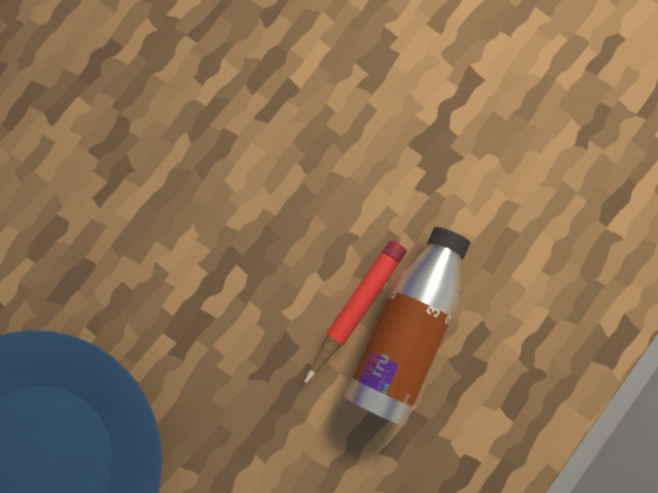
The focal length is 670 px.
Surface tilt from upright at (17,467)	90 deg
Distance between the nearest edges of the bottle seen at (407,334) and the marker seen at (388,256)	0.8 cm
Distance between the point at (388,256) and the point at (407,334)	6.9 cm
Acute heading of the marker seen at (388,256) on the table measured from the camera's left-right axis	55 deg
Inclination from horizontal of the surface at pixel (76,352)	25 deg
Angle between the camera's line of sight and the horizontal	82 deg
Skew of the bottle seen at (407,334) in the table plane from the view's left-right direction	65 deg
